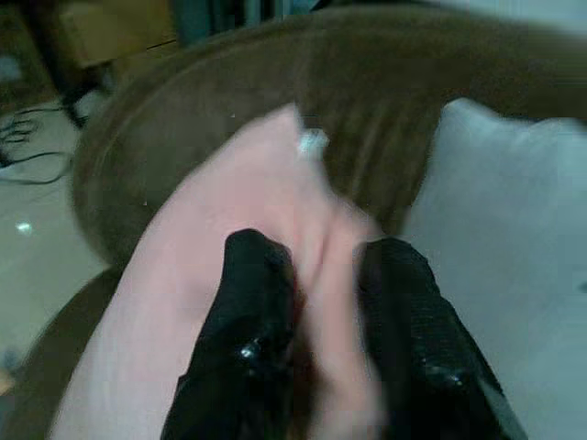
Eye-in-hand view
What's the depth of point (314, 291) in this frame (inches)?
Approx. 3.5 in.

Let me know the depth of point (532, 213). Report lengths in inches.
Approx. 10.6 in.

Say how far point (532, 213) is from point (314, 291). Report lengths in inches.
Approx. 9.8 in.

What's the distance from my viewpoint to point (470, 59) (inches)?
Approx. 16.6 in.

depth from camera for point (301, 74)
Report lengths in inches.
Approx. 18.9 in.

Is it point (480, 357) or point (175, 149) that's closer to the camera?
Point (480, 357).

Give the depth of point (503, 96) relative to the camera. Report lengths in inches.
Approx. 15.7 in.

What's the length of the vector from point (470, 59) to point (301, 74) (inches)?
Approx. 7.9 in.

